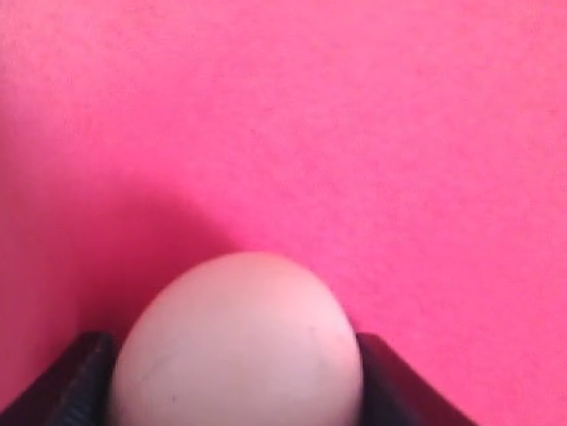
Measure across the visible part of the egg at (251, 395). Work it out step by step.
True size ≈ 4.0 cm
Endpoints: (109, 395), (361, 395)
Apparent size = 361 - 109 = 252 px
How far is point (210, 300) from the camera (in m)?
0.097
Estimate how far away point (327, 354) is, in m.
0.095
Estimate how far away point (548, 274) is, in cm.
11.3
